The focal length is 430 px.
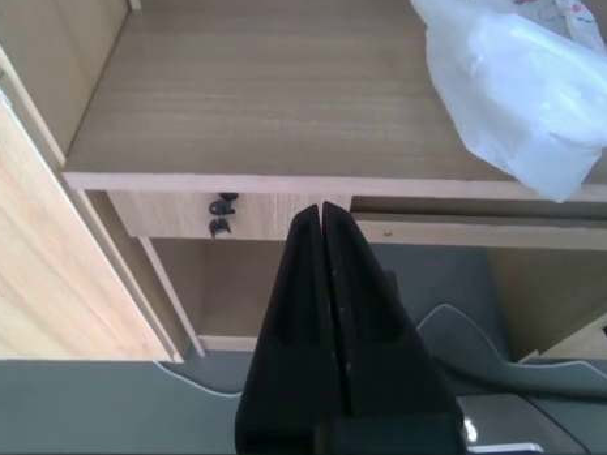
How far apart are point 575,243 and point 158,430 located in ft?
2.925

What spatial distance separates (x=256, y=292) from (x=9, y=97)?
0.733m

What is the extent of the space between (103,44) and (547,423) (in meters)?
1.178

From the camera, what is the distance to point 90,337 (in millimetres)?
815

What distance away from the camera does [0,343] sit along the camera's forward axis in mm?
852

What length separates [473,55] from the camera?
429 mm

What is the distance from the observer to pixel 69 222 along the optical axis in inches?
20.28

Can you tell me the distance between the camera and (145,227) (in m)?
0.552

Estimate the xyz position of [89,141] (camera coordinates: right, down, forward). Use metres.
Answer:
(-0.246, -0.098, 0.467)

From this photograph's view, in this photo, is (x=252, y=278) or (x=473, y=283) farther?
(x=473, y=283)

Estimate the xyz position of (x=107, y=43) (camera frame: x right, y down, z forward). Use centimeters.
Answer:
(-26.6, -24.8, 55.6)

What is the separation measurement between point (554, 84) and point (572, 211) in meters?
0.258

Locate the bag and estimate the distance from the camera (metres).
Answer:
(525,93), 0.395 metres

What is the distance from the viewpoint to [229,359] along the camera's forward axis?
1.043m

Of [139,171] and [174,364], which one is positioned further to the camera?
[174,364]

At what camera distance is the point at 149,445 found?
0.920m

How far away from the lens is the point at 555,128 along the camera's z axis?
39.2 centimetres

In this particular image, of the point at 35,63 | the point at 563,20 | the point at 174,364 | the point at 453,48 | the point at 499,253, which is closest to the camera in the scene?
the point at 35,63
